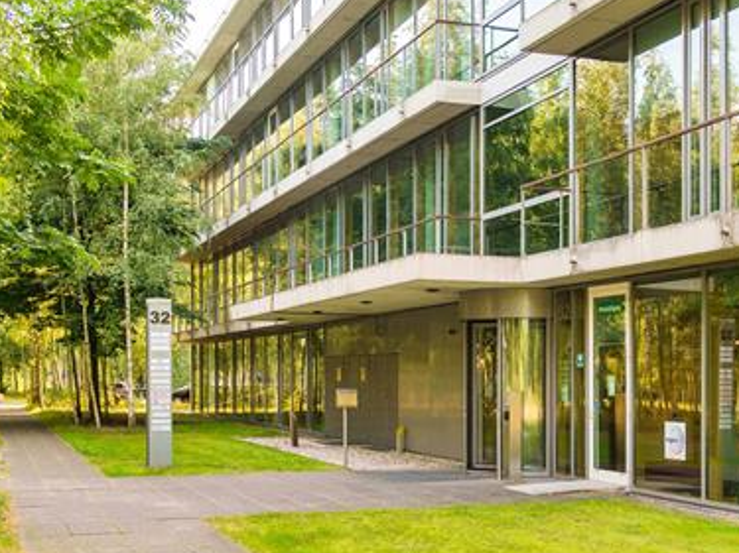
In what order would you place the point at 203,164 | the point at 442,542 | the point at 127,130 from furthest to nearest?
the point at 203,164
the point at 127,130
the point at 442,542

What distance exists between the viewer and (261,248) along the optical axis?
34.5m

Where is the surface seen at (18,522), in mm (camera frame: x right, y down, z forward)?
(-3836, 2698, 12305)

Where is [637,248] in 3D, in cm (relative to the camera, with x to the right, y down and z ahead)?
(322, -33, 1337)

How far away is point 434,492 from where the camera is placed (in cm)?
1500

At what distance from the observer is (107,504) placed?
13912 mm

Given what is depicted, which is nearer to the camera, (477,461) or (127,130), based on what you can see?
(477,461)

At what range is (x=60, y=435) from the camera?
93.6 feet

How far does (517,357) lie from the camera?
17341 mm

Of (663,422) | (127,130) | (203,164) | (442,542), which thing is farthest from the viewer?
(203,164)

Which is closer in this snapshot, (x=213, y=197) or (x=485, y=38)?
(x=485, y=38)

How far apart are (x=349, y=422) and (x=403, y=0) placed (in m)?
10.0

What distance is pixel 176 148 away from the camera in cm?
3234

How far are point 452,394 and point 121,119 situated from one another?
14.2m

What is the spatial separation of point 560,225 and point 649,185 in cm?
234

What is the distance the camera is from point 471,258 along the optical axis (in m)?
16.8

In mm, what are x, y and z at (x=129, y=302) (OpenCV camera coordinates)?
(-6441, 695, 30294)

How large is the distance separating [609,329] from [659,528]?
437cm

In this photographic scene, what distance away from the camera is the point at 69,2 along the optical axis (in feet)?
43.5

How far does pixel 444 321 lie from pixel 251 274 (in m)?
15.0

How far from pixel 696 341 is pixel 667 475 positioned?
1865 millimetres

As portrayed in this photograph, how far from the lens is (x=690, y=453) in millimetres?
13479

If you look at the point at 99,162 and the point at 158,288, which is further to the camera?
the point at 158,288
